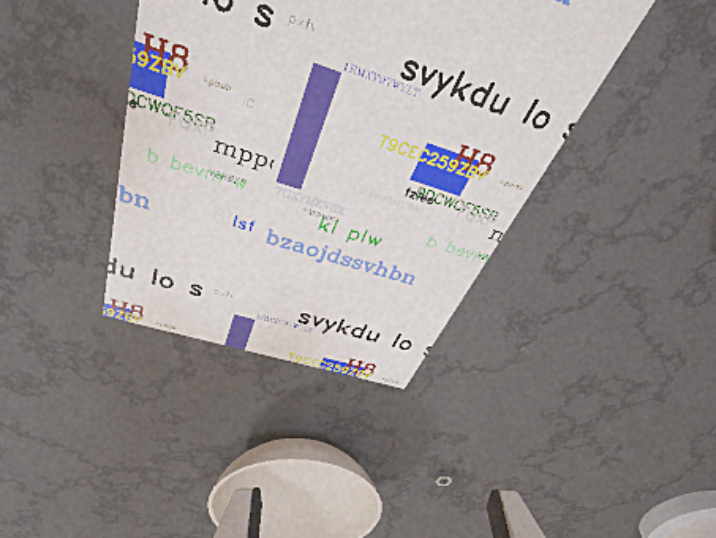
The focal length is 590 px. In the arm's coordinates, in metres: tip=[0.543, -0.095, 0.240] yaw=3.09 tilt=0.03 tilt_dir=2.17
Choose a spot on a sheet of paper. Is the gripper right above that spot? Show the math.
Sheet of paper: at (343, 151)
Spot straight below the gripper: (345, 116)
Error right in the picture ≈ -0.001 m
Error up in the picture ≈ -0.018 m
Picture right, in the arm's axes = (cos(yaw), sin(yaw)) = (cos(3.09), sin(3.09)) = (-0.999, 0.052)
Picture up, in the arm's axes = (-sin(yaw), cos(yaw)) = (-0.052, -0.999)
Move = error right × picture right + error up × picture up = -0.001 × (-0.999, 0.052) + (-0.018) × (-0.052, -0.999) = (0.002, 0.018) m
New position = tip + move = (0.543, -0.095) + (0.002, 0.018) = (0.545, -0.077) m
Distance to move = √(0.002² + 0.018²) = 0.018 m
Lined up (within 0.02 m)? 0.018 < 0.02, so yes
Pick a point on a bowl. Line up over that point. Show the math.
Bowl: at (302, 496)
Spot straight below the gripper: (345, 116)
Error right in the picture ≈ -0.030 m
Error up in the picture ≈ -0.322 m
Picture right, in the arm's axes = (cos(yaw), sin(yaw)) = (cos(3.09), sin(3.09)) = (-0.999, 0.052)
Picture up, in the arm's axes = (-sin(yaw), cos(yaw)) = (-0.052, -0.999)
Move = error right × picture right + error up × picture up = -0.030 × (-0.999, 0.052) + (-0.322) × (-0.052, -0.999) = (0.047, 0.320) m
New position = tip + move = (0.543, -0.095) + (0.047, 0.320) = (0.590, 0.225) m
Distance to move = √(0.047² + 0.320²) = 0.323 m
Lined up already (within 0.02 m)? 0.323 ≥ 0.02, so no
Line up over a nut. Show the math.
Nut: at (443, 478)
Spot straight below the gripper: (345, 116)
Error right in the picture ≈ 0.089 m
Error up in the picture ≈ -0.305 m
Picture right, in the arm's axes = (cos(yaw), sin(yaw)) = (cos(3.09), sin(3.09)) = (-0.999, 0.052)
Picture up, in the arm's axes = (-sin(yaw), cos(yaw)) = (-0.052, -0.999)
Move = error right × picture right + error up × picture up = 0.089 × (-0.999, 0.052) + (-0.305) × (-0.052, -0.999) = (-0.073, 0.309) m
New position = tip + move = (0.543, -0.095) + (-0.073, 0.309) = (0.470, 0.214) m
Distance to move = √((-0.073)² + 0.309²) = 0.318 m
Lined up already (within 0.02 m)? 0.318 ≥ 0.02, so no
